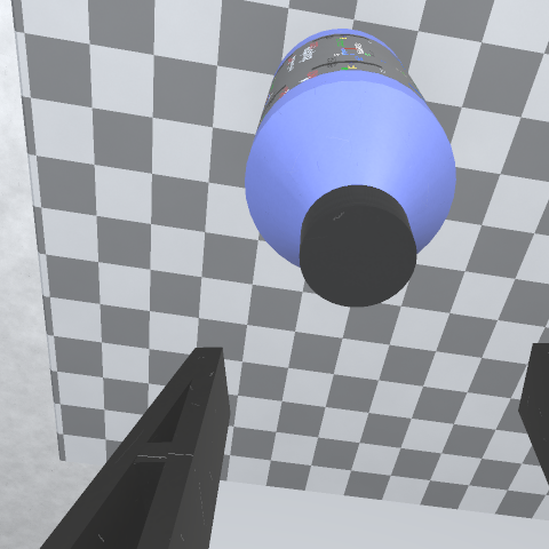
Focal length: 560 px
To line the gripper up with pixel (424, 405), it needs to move 2.6 inches to the right.
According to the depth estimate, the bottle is 6.0 inches from the camera.
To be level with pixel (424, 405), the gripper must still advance 8.0 inches.
